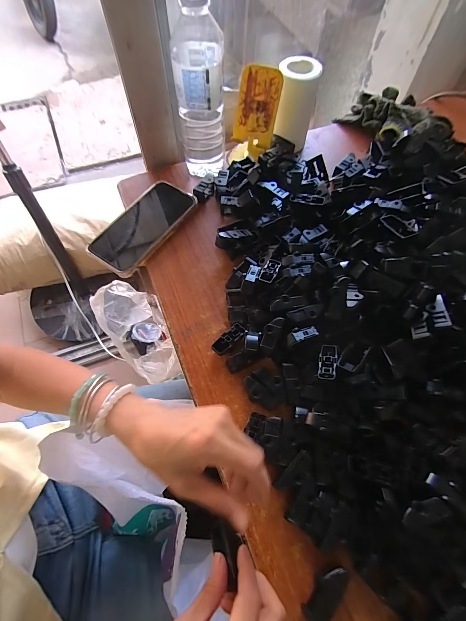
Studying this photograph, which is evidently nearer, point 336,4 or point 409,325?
point 409,325

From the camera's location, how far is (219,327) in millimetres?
376

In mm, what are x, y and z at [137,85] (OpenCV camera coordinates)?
(-137, -314, 456)

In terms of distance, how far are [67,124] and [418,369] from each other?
195.4 cm

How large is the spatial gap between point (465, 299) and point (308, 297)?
0.600 feet

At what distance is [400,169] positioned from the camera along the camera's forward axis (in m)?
0.481

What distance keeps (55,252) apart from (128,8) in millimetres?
699

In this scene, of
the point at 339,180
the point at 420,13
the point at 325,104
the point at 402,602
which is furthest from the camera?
the point at 325,104

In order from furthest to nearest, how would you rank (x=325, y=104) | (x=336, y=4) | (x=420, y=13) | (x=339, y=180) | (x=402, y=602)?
(x=325, y=104)
(x=336, y=4)
(x=420, y=13)
(x=339, y=180)
(x=402, y=602)

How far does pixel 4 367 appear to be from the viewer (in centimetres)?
28.4

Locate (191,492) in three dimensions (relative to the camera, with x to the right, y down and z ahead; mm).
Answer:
(-32, 140, 211)

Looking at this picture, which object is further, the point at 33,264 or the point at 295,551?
the point at 33,264

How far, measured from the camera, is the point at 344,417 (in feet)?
0.979

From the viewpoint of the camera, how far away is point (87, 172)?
1.510m

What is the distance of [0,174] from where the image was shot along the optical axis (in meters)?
1.418

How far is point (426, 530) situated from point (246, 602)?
174 mm

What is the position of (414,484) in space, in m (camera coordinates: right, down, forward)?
(0.170, 0.166, 0.263)

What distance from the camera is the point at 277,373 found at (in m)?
0.330

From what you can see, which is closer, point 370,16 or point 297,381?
point 297,381

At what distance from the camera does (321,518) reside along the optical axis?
258 mm

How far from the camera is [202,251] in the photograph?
1.449ft

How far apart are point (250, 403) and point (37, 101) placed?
2.096 metres

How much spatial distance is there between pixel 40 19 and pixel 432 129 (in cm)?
257.2
